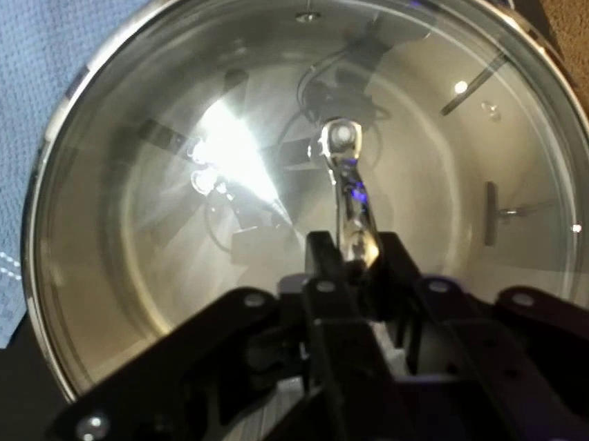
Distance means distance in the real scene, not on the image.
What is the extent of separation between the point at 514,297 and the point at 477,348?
32 millimetres

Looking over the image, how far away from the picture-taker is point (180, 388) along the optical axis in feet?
0.299

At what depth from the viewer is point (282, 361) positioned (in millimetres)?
123

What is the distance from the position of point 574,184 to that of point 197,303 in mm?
163

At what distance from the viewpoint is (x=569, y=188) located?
20.1 cm

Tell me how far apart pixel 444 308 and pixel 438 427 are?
3.8 centimetres

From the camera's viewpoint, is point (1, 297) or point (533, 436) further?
point (1, 297)

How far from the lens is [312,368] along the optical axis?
0.107m

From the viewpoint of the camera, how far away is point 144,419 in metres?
0.084

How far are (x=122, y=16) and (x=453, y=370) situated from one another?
0.941 ft

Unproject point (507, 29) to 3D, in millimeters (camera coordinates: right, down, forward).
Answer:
(75, -68, 186)

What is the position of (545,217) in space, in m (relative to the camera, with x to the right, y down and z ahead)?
(0.100, -0.001, 0.209)

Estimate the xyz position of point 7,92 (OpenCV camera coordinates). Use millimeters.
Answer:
(-178, -80, 305)

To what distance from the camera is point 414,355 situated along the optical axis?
0.433ft

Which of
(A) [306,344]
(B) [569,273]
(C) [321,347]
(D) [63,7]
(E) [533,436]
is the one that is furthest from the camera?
(D) [63,7]

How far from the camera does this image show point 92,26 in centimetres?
30.2

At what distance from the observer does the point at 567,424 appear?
0.077 meters

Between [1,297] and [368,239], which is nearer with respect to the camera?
[368,239]

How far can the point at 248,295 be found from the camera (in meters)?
0.121

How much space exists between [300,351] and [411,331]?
3.0 centimetres

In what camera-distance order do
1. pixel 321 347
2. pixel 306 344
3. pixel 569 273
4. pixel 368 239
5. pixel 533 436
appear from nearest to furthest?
pixel 533 436 → pixel 321 347 → pixel 306 344 → pixel 368 239 → pixel 569 273

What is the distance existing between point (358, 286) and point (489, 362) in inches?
2.43

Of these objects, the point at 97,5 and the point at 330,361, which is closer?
the point at 330,361
